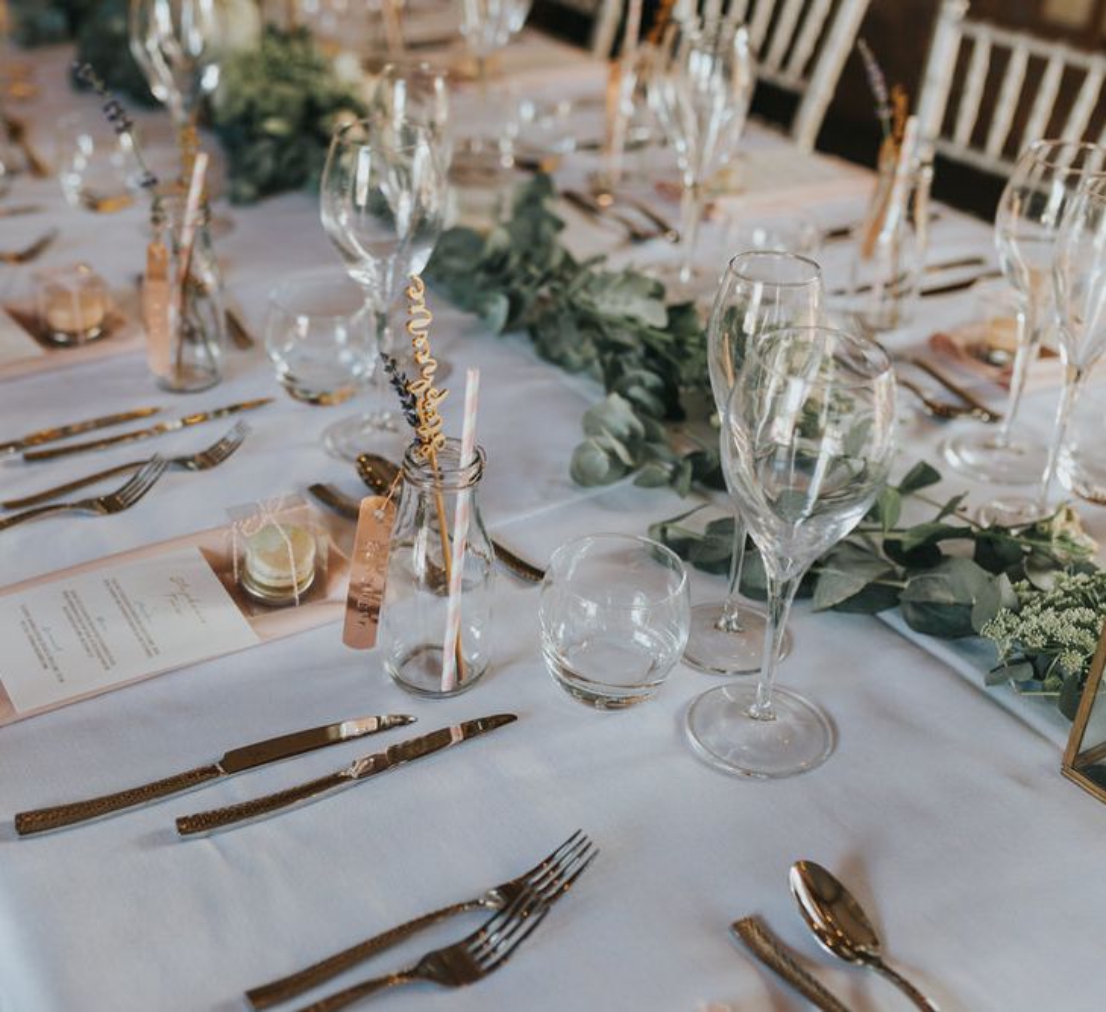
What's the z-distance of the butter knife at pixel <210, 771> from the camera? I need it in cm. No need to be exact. roughly 98 centimetres
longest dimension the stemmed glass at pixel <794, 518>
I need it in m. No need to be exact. roughly 0.21 metres
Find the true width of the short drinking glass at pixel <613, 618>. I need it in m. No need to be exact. roughly 0.08 metres
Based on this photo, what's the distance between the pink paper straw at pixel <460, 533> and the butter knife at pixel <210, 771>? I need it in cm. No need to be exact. roughly 17 centimetres
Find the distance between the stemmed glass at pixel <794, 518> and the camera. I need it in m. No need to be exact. roughly 0.96 metres
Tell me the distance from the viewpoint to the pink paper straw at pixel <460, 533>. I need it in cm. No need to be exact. roughly 102 centimetres
